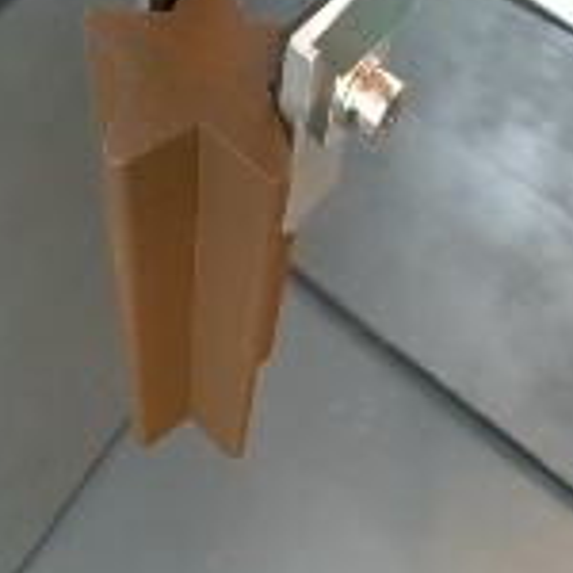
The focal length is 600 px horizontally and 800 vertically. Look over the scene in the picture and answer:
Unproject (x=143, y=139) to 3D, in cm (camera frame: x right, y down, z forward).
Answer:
(-2.8, -2.2, 11.5)

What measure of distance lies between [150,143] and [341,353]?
0.358 m

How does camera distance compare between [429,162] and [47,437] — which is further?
[429,162]

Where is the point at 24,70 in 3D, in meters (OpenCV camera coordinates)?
(-0.158, -0.098, 0.339)

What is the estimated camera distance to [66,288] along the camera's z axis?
1.197 feet

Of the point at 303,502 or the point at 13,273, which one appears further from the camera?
the point at 303,502

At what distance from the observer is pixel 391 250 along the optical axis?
1.500 feet

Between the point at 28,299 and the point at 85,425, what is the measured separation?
2.92 inches

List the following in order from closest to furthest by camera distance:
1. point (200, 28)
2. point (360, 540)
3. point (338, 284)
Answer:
1. point (200, 28)
2. point (360, 540)
3. point (338, 284)

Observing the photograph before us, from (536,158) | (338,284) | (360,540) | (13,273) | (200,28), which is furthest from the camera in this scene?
(338,284)

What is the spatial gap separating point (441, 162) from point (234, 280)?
339mm

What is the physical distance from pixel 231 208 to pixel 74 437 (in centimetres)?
29.0

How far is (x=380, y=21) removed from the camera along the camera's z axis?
0.360 ft

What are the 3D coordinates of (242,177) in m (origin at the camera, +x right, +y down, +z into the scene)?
(-0.009, -0.016, 0.117)

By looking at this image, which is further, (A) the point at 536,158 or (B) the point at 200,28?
(A) the point at 536,158

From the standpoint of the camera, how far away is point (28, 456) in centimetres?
34.9

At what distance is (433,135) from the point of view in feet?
1.458

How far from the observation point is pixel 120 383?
395 millimetres

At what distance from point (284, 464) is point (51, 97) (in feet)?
0.780

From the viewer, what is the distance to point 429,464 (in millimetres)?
435

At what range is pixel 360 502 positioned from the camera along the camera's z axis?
1.358 ft

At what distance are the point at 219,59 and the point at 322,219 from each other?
1.121ft

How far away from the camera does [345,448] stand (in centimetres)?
42.9
